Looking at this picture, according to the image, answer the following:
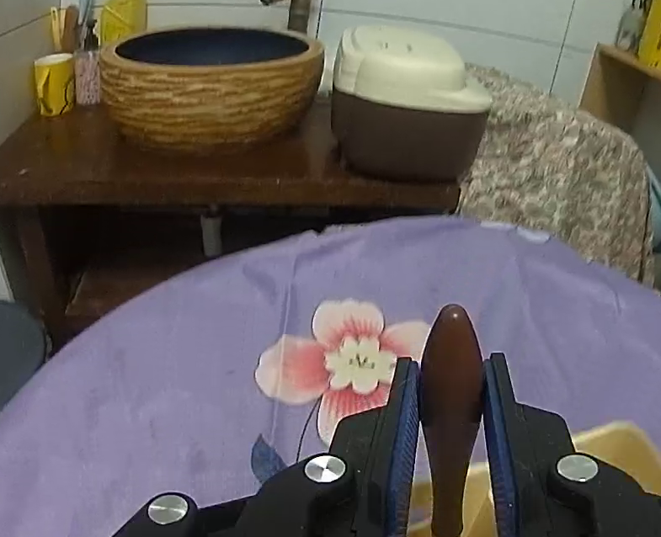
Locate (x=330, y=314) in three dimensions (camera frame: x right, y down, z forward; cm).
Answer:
(-0.1, 4.2, 47.3)

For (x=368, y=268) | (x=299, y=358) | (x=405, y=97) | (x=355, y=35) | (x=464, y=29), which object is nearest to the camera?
(x=299, y=358)

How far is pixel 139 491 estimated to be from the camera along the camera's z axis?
0.31 m

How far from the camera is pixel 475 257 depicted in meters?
0.55

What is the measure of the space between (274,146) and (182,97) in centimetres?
18.4

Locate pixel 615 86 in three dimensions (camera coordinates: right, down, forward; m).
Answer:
(0.722, -0.477, 1.129)

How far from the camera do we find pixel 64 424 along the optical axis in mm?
347

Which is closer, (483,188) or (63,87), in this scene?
(483,188)

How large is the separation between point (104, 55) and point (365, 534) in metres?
0.81

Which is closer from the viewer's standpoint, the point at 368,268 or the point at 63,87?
the point at 368,268

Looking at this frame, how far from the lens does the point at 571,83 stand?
1.14m

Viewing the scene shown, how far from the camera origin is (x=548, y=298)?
500mm

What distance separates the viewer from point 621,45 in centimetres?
104.4

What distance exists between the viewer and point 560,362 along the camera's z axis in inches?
17.03

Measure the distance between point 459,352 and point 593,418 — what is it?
341 mm

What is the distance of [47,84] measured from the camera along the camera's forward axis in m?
0.83

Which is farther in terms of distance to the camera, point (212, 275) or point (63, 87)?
point (63, 87)

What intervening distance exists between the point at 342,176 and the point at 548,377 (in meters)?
0.43

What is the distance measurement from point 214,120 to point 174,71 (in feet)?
0.30

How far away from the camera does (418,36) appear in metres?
0.75

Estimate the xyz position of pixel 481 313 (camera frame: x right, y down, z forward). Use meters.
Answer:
(0.144, 0.044, 0.483)

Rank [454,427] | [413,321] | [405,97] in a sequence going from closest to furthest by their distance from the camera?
[454,427] → [413,321] → [405,97]

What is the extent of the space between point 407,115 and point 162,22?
25.76 inches
